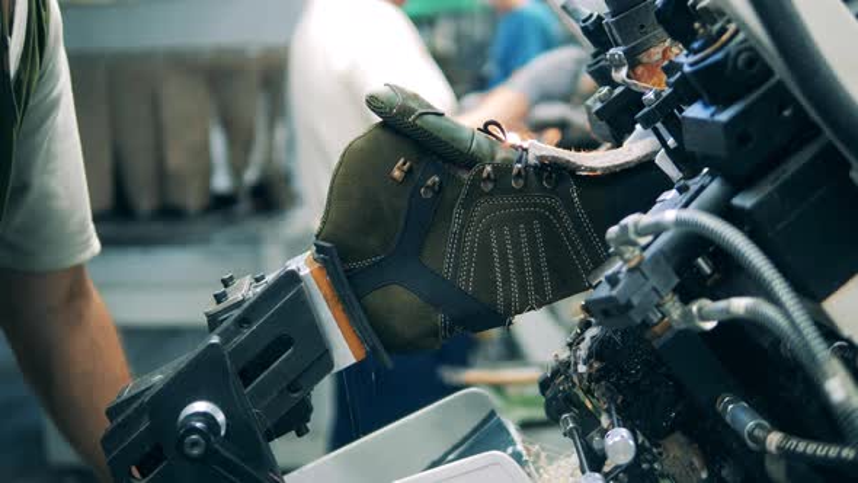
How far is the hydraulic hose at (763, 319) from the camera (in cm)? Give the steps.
Edge pixels: (686, 308), (814, 358)
Physical size ≈ 8.2 cm
Size in the image = √((814 - 686)² + (358 - 308)²) = 137 px
Focal length ≈ 940 px
Distance from the camera = focal length · physical size / size in the image = 940 · 8.2 / 137 = 56.3 cm
